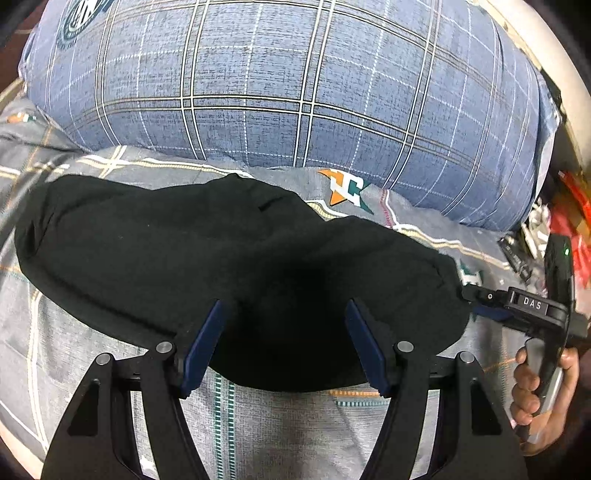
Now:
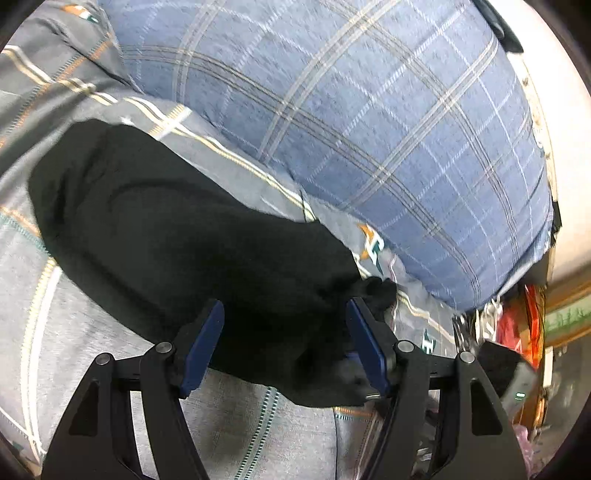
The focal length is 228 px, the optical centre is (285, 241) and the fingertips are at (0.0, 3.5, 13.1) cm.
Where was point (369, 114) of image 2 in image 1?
[254, 61]
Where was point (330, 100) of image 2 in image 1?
[214, 72]
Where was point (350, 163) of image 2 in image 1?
[265, 112]
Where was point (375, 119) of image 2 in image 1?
[263, 62]
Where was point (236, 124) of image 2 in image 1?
[161, 137]
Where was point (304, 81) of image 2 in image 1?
[185, 72]
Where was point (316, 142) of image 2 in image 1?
[225, 113]
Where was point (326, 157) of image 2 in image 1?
[242, 120]
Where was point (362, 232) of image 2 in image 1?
[322, 176]
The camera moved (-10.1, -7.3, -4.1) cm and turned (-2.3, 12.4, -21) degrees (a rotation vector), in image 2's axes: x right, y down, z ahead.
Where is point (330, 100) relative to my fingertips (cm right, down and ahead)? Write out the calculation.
Match in image 1: (214, 72)
Lens distortion: too large to triangulate
Depth ≈ 23.0 cm
Right of the camera ≈ 5.4 cm
Down from the camera ≈ -16.9 cm
Offset = (right, down, depth) - fingertips = (5.4, -16.9, 23.0) - (0.0, 3.5, 13.1) = (5.4, -20.4, 9.9) cm
Is that point where the fingertips would close? no
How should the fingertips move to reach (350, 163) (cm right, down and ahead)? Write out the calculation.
Match in image 1: (265, 112)
Lens distortion: large, but it has little effect on this depth
Corrected for the turn = (265, 112) rotated by (2.3, -12.4, 21) degrees = (266, 89)
Shift in x = 266 - 350 = -84 px
Pixels from centre = 266 - 285 = -19 px
Depth = (focal length · move right - pixels from centre · move ahead) / shift = (228 · (-10.1) - (-19) · (-4.1)) / (-84) = (-2302.8 - 77.9) / (-84) = -2380.7 / (-84) = 28.3 cm
Right of the camera ≈ 8.8 cm
Down from the camera ≈ -10.5 cm
Offset = (right, down, depth) - fingertips = (8.8, -10.5, 28.3) - (0.0, 3.5, 13.1) = (8.8, -14.0, 15.2) cm
Is that point where the fingertips would close? no
